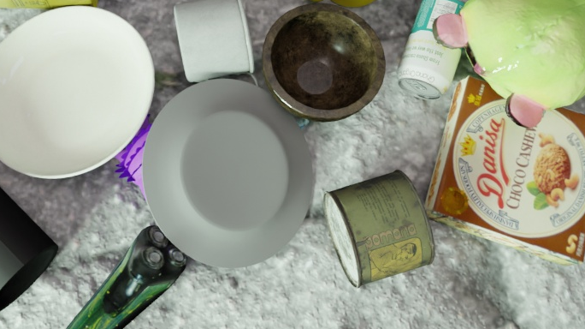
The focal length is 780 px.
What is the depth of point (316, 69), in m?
0.762
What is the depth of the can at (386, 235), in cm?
72.3
